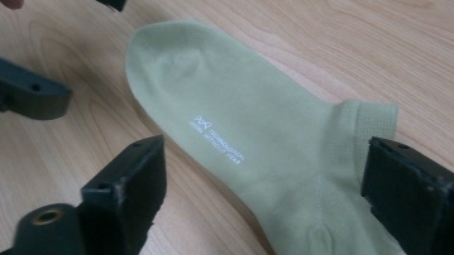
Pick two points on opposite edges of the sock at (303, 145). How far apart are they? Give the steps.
Real size ≈ 19.0 cm
Edge pixels: (192, 21), (396, 249)
Size in the image = √((396 − 192)² + (249 − 21)²) = 306 px
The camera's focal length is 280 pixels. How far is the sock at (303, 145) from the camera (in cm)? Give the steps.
Depth = focal length × real size / size in the image = 280 × 19.0 / 306 = 17.4 cm
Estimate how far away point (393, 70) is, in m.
0.177
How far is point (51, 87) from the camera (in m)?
0.108
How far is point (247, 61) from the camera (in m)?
0.193
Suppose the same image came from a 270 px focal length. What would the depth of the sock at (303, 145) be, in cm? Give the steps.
Depth = focal length × real size / size in the image = 270 × 19.0 / 306 = 16.8 cm
